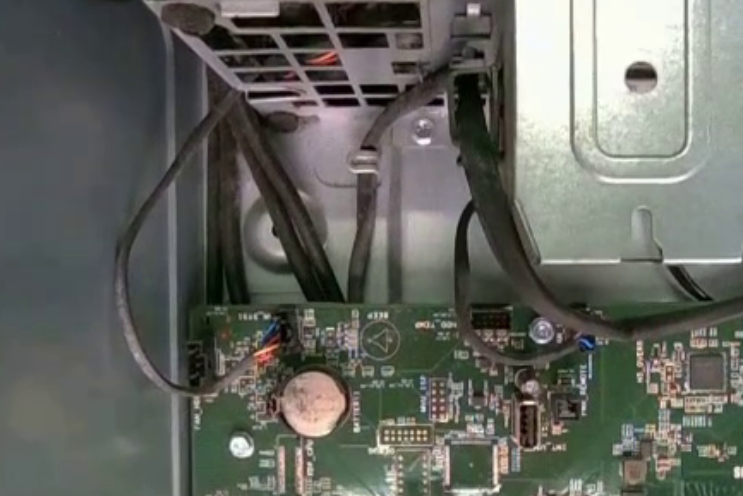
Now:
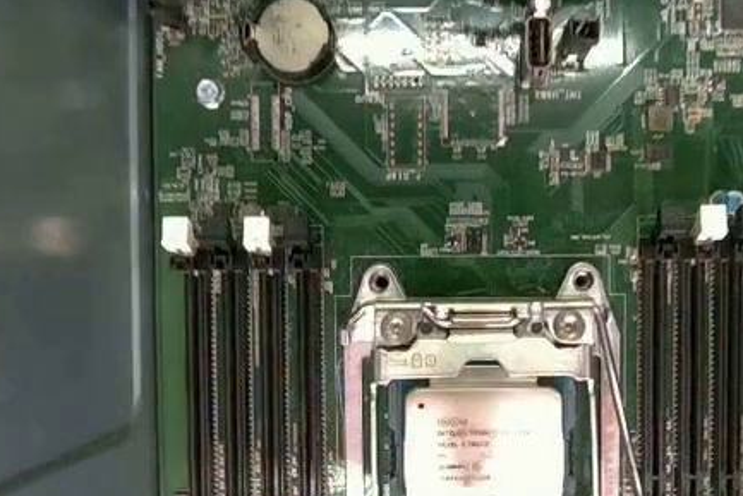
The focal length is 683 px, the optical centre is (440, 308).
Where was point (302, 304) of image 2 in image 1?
out of view
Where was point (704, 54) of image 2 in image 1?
[674, 410]
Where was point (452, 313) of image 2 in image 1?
out of view
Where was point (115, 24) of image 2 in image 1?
[161, 410]
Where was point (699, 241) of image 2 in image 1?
out of view
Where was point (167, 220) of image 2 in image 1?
out of view
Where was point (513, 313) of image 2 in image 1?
out of view
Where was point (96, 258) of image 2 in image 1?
out of view
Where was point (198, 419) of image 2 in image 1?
out of view
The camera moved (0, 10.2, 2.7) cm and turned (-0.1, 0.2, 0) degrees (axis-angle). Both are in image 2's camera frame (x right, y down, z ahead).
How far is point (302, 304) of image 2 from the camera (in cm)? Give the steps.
Match in image 1: out of view, so can't triangulate
Depth ≈ 18.5 cm
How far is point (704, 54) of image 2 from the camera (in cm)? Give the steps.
Match in image 1: (674, 410)
Lens distortion: small
With the camera's turn undone = (674, 410) rotated by (0.1, -0.2, 0) degrees = (671, 409)
Shift in y = 409 − 54 = 355 px
Pixels from centre = 409 − 308 = 101 px
Depth = (focal length × move down − pixels from centre × move ahead) ÷ shift = (683 × 10.2 − 101 × 2.7) ÷ 355 = (6966.6 − 272.7) ÷ 355 = 6693.9 ÷ 355 = 18.9 cm
